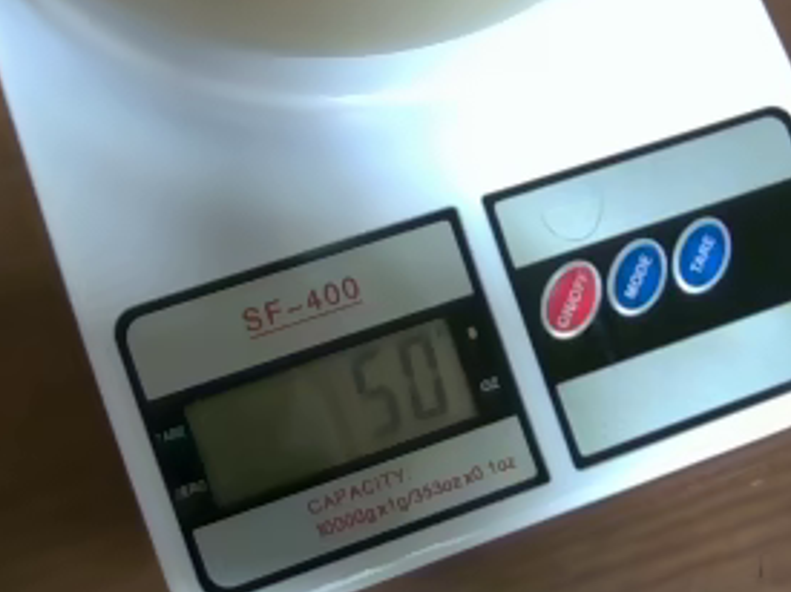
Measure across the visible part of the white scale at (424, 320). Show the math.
Real size ≈ 14.7 cm
Opposite edges: (64, 281), (776, 33)
Apparent size = √((776 - 64)² + (281 - 33)²) = 754 px
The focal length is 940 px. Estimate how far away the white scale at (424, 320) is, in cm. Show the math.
Distance = focal length × real size / apparent size = 940 × 14.7 / 754 = 18.3 cm
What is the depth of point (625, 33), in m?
0.184
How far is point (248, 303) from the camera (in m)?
0.170
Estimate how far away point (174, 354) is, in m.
0.168
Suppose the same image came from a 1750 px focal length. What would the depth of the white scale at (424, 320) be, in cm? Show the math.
Distance = focal length × real size / apparent size = 1750 × 14.7 / 754 = 34.1 cm
